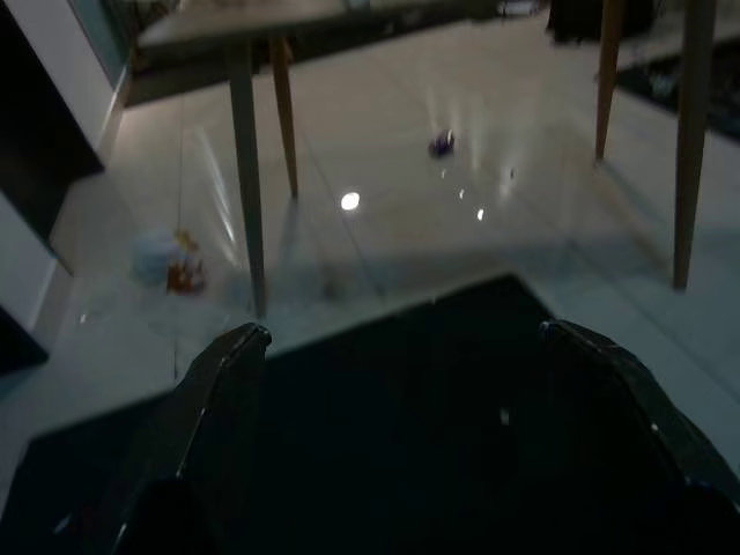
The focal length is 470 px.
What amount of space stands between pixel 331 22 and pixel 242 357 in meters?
0.80

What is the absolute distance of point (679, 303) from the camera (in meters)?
1.08

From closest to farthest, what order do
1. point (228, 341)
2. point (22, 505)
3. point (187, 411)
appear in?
point (187, 411)
point (228, 341)
point (22, 505)

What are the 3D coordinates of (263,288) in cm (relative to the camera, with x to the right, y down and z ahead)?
(-27.6, 2.6, 115.9)

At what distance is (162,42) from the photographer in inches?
31.54

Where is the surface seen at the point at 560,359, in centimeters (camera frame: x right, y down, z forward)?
(4.0, 1.8, 10.2)

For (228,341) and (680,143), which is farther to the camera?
(680,143)

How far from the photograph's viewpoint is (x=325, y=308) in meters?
1.20

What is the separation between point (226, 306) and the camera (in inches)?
49.20

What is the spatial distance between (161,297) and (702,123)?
4.415ft

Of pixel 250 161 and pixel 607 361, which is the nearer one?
pixel 607 361

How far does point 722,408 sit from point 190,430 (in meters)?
1.09

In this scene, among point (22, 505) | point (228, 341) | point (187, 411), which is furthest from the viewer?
point (22, 505)

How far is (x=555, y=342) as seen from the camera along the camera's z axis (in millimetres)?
108

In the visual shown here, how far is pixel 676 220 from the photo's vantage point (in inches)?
40.82

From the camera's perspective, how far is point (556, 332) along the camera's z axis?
0.366 ft

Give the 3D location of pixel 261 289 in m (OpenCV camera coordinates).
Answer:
(-0.278, 0.029, 1.159)

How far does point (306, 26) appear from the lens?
0.77 meters

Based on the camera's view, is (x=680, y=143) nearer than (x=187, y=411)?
No

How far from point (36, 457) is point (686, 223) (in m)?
1.46

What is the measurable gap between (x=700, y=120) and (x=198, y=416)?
113.1cm

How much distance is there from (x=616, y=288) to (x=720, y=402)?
326 millimetres

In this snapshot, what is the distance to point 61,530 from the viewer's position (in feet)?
2.84
